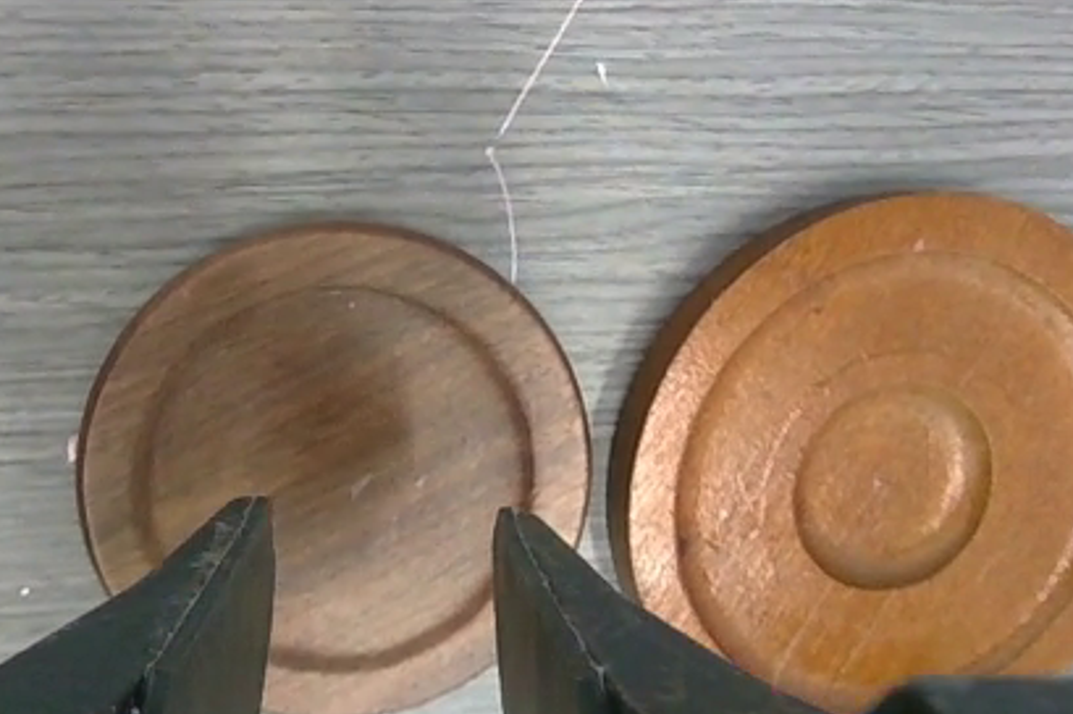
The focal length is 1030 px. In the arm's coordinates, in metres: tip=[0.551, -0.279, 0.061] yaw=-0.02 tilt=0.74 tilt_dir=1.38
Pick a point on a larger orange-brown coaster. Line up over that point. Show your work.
Larger orange-brown coaster: pixel (893, 460)
Spot straight below the gripper: (353, 478)
Error right in the picture ~ 0.103 m
Error up in the picture ~ 0.002 m
Picture right, in the arm's axes = (cos(yaw), sin(yaw)) = (cos(-0.02), sin(-0.02)) = (1.000, -0.020)
Picture up, in the arm's axes = (-sin(yaw), cos(yaw)) = (0.020, 1.000)
Move = error right * picture right + error up * picture up = 0.103 * (1.000, -0.020) + 0.002 * (0.020, 1.000) = (0.103, 0.000) m
Target = tip + move = (0.551, -0.279) + (0.103, 0.000) = (0.654, -0.279) m
Distance to move = sqrt(0.103**2 + 0.000**2) = 0.103 m
Lined up before the move (within 0.02 m)? 0.103 >= 0.02, so no
